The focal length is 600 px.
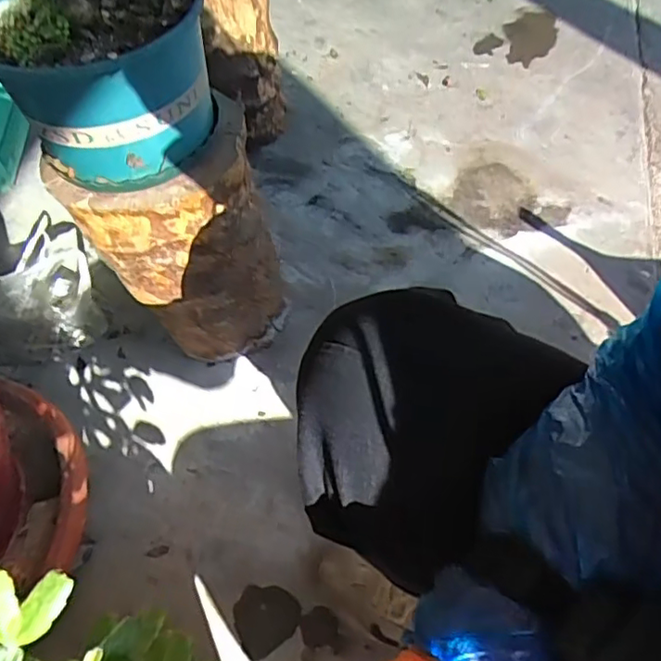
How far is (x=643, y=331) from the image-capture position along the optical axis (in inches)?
11.40

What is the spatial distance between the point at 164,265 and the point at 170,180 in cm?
10.4

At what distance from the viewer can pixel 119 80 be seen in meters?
0.484

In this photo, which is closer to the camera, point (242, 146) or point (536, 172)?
point (242, 146)

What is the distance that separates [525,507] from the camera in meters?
0.280

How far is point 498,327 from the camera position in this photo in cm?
38.2

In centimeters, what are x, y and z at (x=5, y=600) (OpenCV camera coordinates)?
(-16.7, 13.8, 31.5)

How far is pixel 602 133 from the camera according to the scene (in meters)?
1.023

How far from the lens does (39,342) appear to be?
33.76 inches

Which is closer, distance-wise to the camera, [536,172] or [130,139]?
[130,139]

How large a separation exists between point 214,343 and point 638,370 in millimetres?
603

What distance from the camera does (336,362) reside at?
1.079 ft

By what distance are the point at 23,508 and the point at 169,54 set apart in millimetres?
507

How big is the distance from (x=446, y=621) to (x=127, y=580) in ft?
1.737

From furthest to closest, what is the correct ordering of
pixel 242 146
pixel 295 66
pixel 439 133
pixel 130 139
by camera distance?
pixel 295 66 > pixel 439 133 > pixel 242 146 > pixel 130 139

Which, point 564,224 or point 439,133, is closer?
point 564,224

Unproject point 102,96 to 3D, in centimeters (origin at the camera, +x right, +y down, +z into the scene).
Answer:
(-19.1, -19.5, 49.4)

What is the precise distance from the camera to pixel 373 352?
0.322 metres

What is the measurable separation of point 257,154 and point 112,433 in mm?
512

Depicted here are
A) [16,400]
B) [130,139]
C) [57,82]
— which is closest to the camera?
[57,82]

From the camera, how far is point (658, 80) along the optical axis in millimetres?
1080

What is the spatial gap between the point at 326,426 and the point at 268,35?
2.565 ft

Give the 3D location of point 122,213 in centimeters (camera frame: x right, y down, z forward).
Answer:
(-20.7, -11.7, 59.4)
